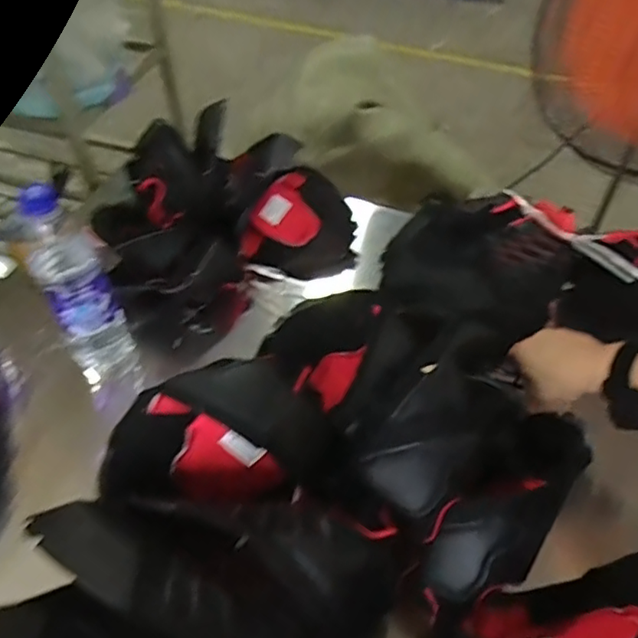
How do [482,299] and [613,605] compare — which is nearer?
[613,605]

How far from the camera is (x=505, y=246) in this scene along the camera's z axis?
69.4 centimetres

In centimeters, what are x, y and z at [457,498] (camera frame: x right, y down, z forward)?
(10.4, 13.4, 45.2)

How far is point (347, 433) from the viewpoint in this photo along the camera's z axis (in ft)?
1.577

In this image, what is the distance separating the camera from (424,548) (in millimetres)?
458

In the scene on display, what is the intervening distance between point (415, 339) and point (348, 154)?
37.50 inches

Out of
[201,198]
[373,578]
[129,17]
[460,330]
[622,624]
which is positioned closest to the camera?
[373,578]

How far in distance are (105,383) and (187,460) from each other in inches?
9.09

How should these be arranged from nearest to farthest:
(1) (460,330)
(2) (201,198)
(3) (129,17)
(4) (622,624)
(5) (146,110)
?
(4) (622,624)
(1) (460,330)
(2) (201,198)
(3) (129,17)
(5) (146,110)

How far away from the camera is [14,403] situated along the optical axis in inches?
29.07

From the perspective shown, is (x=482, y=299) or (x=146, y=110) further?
(x=146, y=110)

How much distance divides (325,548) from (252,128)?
144.9 cm

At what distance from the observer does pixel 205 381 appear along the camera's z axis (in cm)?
46.6

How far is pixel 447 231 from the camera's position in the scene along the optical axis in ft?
2.289

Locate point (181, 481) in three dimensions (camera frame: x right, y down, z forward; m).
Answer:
(-0.119, 0.141, 0.524)

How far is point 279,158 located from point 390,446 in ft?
1.742

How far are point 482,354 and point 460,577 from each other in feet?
0.907

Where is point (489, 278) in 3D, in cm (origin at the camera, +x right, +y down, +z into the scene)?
(19.2, -4.6, 68.5)

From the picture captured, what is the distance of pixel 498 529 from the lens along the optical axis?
0.438m

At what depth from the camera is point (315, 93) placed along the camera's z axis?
1.593m

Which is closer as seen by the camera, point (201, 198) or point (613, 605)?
point (613, 605)

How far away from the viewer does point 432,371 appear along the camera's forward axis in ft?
1.595

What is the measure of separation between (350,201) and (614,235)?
34.4 centimetres
